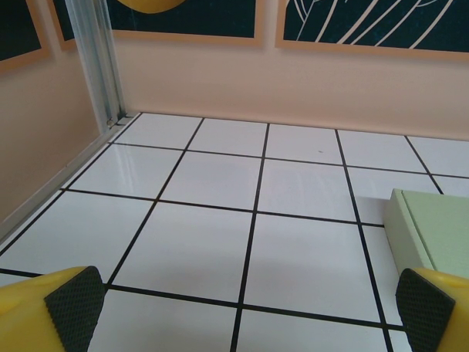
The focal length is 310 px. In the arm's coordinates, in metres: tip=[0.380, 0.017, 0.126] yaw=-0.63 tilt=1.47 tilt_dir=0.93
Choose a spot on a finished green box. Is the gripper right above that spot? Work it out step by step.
Finished green box: at (440, 232)
Where the gripper would land: below the picture
Gap right in the picture ≈ 0.146 m
Gap up in the picture ≈ 0.104 m
Picture right, in the arm's axes = (cos(yaw), sin(yaw)) = (cos(-0.63), sin(-0.63)) = (0.808, -0.589)
Picture up, in the arm's axes = (-sin(yaw), cos(yaw)) = (0.589, 0.808)
Move = gap right · picture right + gap up · picture up = 0.146 · (0.808, -0.589) + 0.104 · (0.589, 0.808) = (0.179, -0.002) m
Target = tip + move = (0.380, 0.017) + (0.179, -0.002) = (0.559, 0.015) m
Distance to move = √(0.179² + (-0.002)²) = 0.179 m
Lined up (within 0.02 m)? 0.179 ≥ 0.02, so no
